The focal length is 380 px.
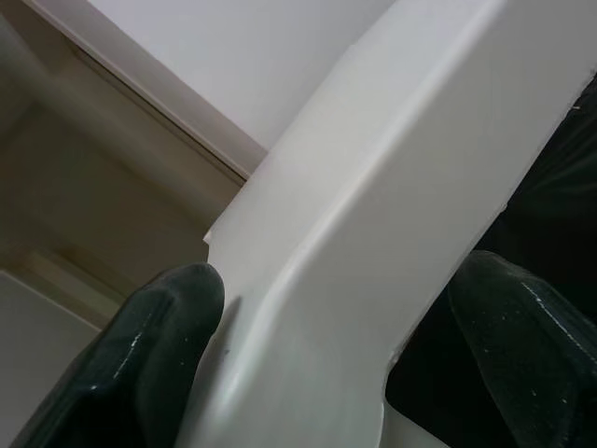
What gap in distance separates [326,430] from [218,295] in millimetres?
36

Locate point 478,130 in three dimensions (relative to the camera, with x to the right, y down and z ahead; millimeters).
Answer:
(42, -22, 89)

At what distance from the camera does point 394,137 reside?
0.279ft

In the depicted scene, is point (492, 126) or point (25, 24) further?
point (25, 24)

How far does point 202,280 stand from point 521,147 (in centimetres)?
8.4

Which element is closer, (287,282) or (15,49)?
(287,282)

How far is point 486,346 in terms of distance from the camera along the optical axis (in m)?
0.083

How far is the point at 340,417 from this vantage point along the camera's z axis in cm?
7.7

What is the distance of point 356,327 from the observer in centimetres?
8.1

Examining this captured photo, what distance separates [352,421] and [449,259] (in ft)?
0.138

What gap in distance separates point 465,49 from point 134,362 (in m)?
0.095

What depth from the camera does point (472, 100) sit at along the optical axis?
3.47 inches

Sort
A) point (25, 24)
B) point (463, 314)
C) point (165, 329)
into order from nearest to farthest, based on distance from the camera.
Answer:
point (165, 329) → point (463, 314) → point (25, 24)

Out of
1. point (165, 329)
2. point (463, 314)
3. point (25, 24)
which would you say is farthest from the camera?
point (25, 24)

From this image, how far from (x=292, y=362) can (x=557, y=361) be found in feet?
0.150

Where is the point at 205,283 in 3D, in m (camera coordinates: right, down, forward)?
(-0.021, 0.013, 0.084)

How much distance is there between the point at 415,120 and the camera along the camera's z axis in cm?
8.6

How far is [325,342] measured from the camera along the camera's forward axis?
78 millimetres

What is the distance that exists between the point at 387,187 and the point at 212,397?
56 mm

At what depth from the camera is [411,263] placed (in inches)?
3.38

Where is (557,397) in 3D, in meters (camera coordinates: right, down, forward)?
(0.042, 0.029, 0.063)

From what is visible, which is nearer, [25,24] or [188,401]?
[188,401]

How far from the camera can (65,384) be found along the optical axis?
2.28 inches
